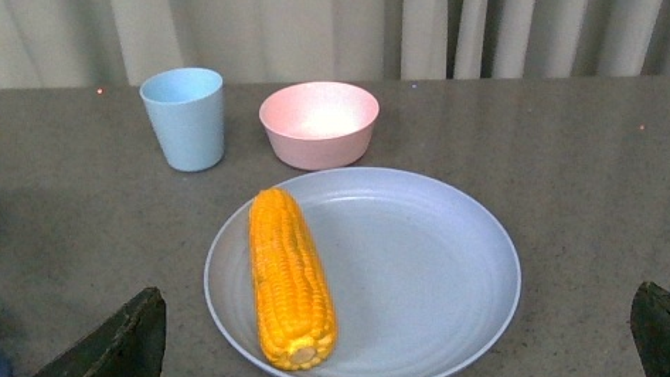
The straight-line distance between the gripper tips and the cup at <174, 118> is 17.4 inches.
The sideways and vertical offset from the gripper's axis to the corn at <295, 308> is 1.6 inches left and 6.7 inches down.
Distance from the fingertips to the plate at <421, 262>: 13.2 inches.
Along where the gripper points, the separation between its tips and the corn at <295, 308> is 7.0 inches.
